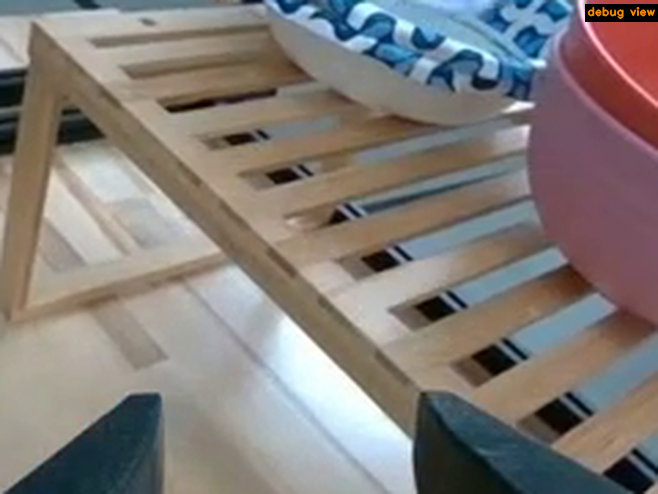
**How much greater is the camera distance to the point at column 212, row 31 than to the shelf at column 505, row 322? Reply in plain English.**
The depth of the point at column 212, row 31 exceeds that of the shelf at column 505, row 322 by 11.6cm.

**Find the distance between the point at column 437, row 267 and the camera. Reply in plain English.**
In this image, the depth of the point at column 437, row 267 is roughly 33.0cm.

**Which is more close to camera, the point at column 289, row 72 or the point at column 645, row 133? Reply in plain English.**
Of the point at column 289, row 72 and the point at column 645, row 133, the camera is closer to the point at column 645, row 133.

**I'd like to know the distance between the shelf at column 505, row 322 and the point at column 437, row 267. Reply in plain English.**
The actual distance between the shelf at column 505, row 322 and the point at column 437, row 267 is close to 3.2cm.

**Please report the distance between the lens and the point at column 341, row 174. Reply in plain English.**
The z-distance from the camera to the point at column 341, row 174 is 36.4cm.

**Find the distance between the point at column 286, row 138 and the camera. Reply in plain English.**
The camera depth at the point at column 286, row 138 is 37.3cm.

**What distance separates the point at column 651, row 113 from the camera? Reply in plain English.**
Measured from the camera, the point at column 651, row 113 is 28.5cm away.

